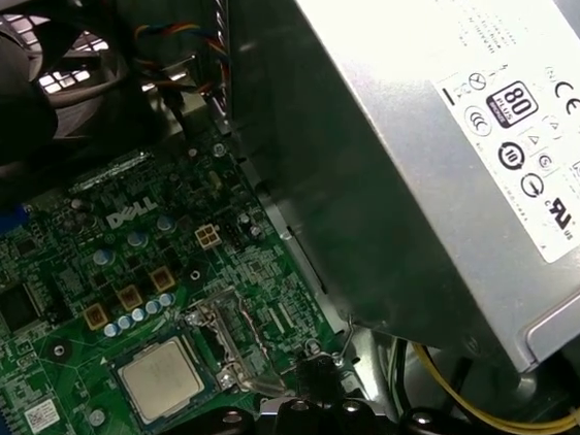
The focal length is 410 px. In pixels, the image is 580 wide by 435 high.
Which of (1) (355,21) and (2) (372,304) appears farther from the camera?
(2) (372,304)

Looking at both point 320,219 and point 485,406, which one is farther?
point 485,406

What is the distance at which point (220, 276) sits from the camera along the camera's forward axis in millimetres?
218

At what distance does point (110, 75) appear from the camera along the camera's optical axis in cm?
15.0

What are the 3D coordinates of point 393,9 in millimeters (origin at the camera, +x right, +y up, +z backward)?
(25, 50, -96)

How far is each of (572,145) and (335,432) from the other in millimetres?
91

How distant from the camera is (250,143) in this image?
220 millimetres

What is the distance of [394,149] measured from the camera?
0.090 metres

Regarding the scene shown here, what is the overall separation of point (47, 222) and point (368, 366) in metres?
0.189

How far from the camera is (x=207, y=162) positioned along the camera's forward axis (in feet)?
0.750

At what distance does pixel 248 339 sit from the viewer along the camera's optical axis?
0.214 meters

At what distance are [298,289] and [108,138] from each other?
120 millimetres

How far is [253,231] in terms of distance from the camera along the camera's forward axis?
214 mm

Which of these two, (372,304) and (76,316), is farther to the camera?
(76,316)

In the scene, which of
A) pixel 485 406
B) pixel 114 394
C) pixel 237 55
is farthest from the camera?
pixel 485 406

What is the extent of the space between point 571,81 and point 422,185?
49mm

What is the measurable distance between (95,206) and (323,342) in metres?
0.142

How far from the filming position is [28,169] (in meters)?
0.157

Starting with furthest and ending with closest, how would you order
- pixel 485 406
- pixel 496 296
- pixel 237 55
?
pixel 485 406
pixel 237 55
pixel 496 296

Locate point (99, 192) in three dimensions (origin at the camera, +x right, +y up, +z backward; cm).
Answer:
(-10.2, 1.3, -21.8)

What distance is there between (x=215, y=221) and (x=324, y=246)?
0.067 m

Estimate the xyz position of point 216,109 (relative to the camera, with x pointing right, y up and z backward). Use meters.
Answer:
(-0.043, 0.063, -0.237)

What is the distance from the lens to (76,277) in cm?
20.8
